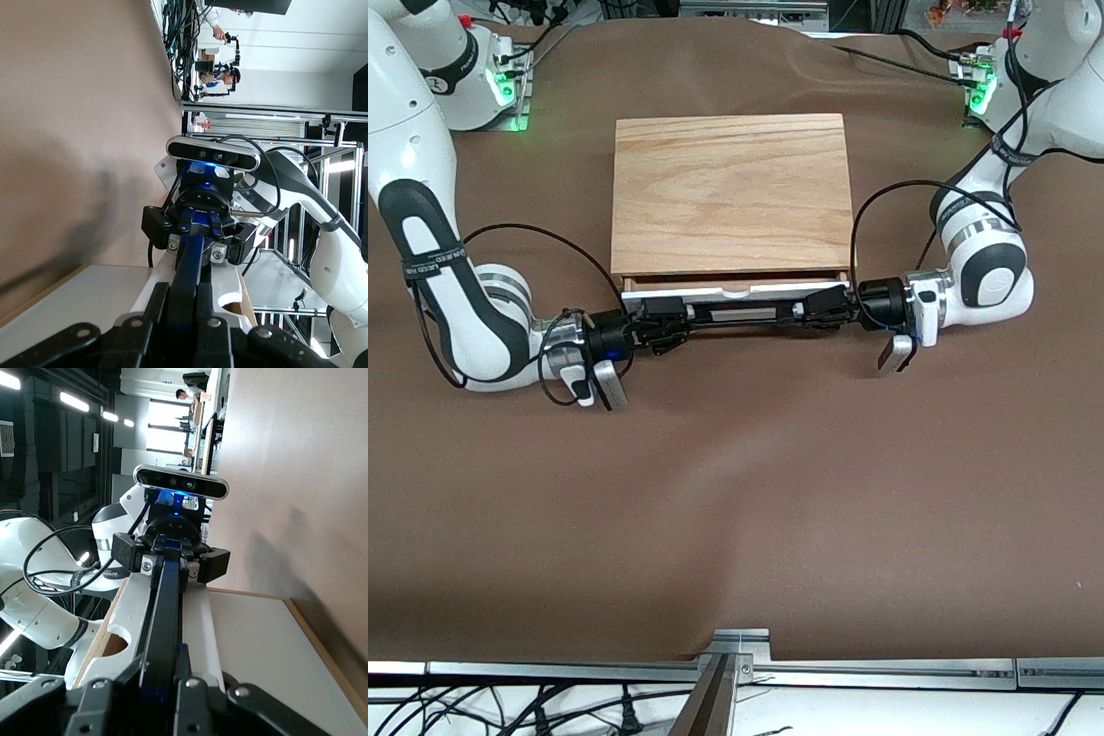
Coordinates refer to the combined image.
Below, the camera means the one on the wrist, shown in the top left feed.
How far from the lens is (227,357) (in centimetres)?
8.8

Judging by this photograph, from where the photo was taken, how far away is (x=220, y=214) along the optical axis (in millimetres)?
300

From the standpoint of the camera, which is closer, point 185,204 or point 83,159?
point 185,204

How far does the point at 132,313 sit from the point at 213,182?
214mm

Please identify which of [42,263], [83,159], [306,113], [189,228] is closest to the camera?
[189,228]

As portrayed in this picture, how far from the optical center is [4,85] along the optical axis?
25.8cm

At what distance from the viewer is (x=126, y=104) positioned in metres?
0.581

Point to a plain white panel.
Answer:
(68, 306)

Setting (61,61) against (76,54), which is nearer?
(61,61)

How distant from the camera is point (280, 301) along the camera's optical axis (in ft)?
7.082

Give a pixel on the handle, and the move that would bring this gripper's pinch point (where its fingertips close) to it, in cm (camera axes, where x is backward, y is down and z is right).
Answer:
(190, 265), offset (-0.2, -1.9, 0.5)

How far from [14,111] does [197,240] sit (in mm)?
202

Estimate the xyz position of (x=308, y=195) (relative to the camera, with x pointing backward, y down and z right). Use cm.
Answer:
(-50.8, 1.9, 21.9)

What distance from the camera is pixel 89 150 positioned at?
42.9 cm

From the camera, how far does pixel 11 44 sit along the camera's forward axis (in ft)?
0.865

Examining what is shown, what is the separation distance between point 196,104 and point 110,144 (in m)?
0.977

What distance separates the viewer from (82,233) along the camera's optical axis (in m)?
0.422

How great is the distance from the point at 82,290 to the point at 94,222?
0.136 meters

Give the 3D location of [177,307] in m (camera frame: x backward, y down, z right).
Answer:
(-0.129, 0.054, -0.003)
